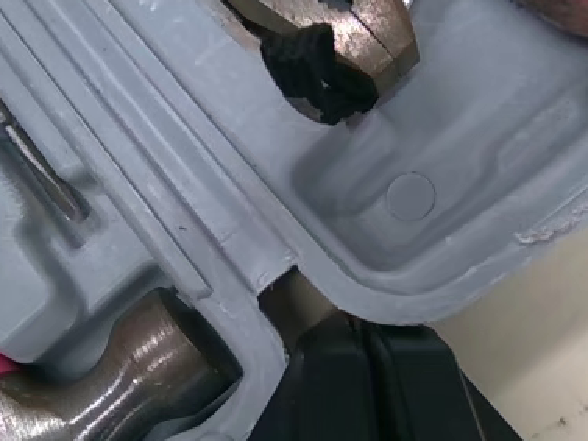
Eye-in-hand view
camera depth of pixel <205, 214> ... 9 cm
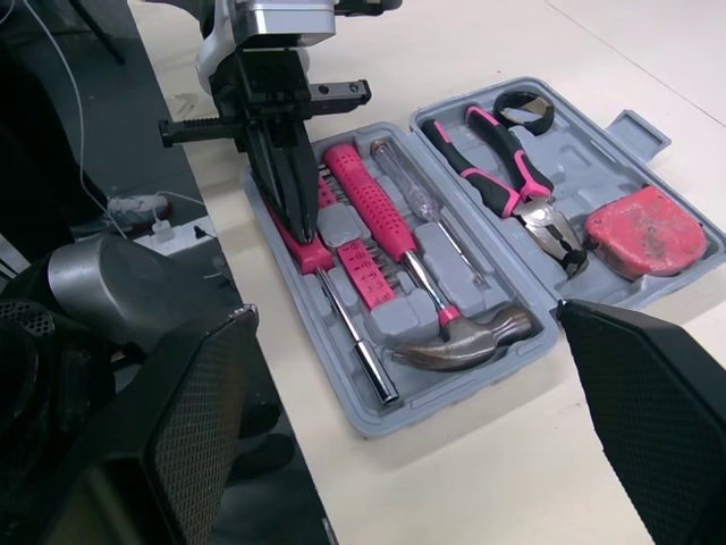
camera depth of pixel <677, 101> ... 38 cm
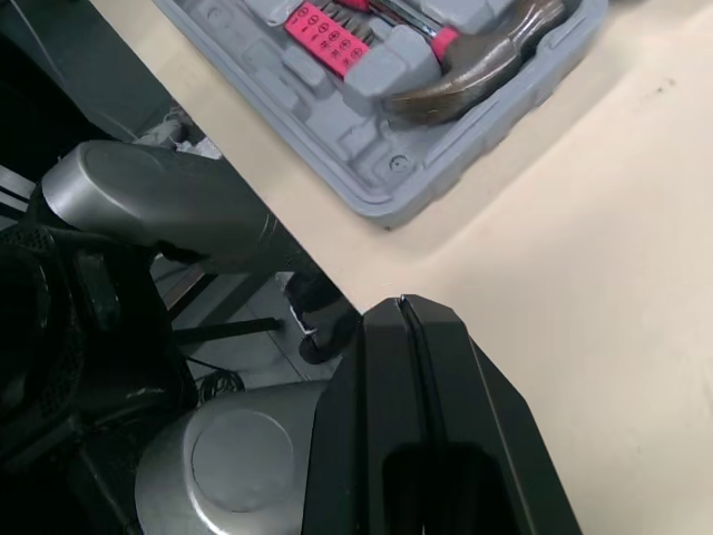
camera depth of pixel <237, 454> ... 23 cm
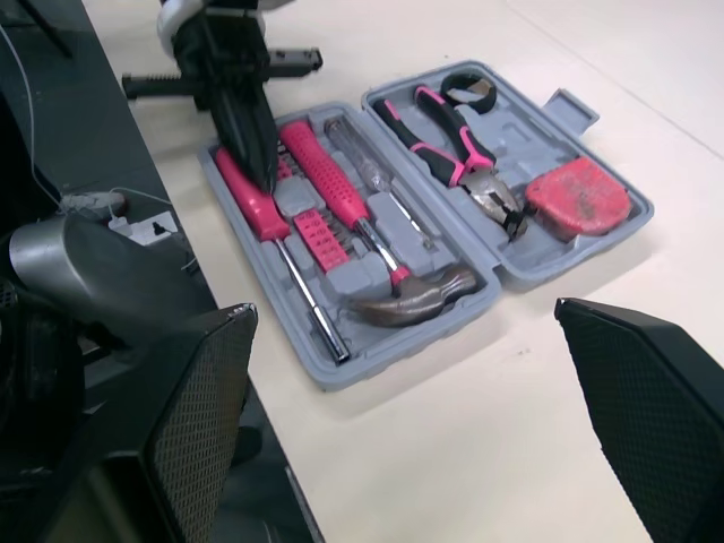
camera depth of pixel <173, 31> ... 27 cm
